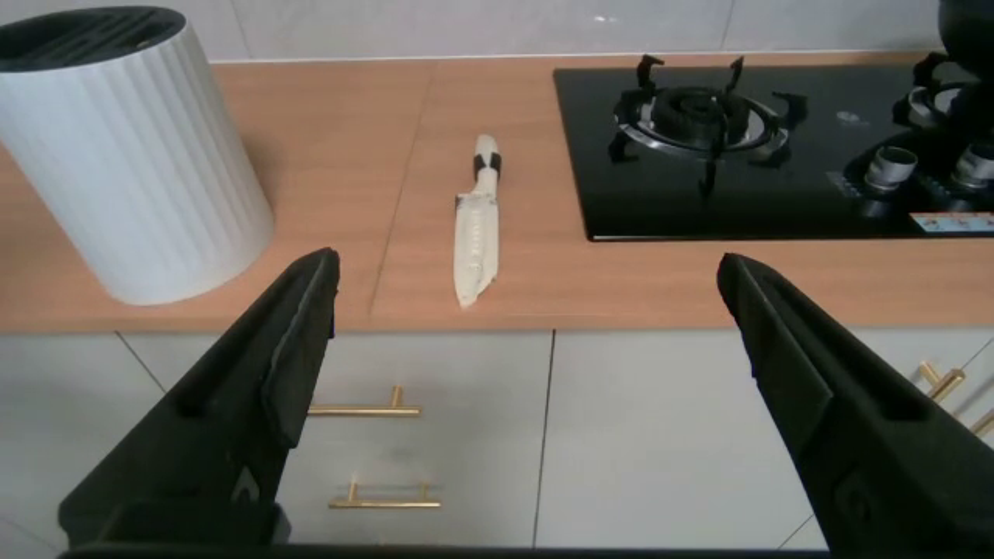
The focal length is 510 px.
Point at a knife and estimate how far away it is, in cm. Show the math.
Location: (477, 224)
Edges: (455, 221), (497, 222)
Size in the image = sqrt((497 - 455)^2 + (222 - 221)^2) = 42 px
True size ≈ 4.0 cm
Distance from the camera = focal length * true size / size in the image = 510 * 4.0 / 42 = 48.6 cm
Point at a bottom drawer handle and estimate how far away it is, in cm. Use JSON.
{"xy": [339, 503], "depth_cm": 71.6}
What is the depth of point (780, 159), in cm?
59.2
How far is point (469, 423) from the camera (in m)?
0.55
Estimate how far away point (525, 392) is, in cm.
49.7
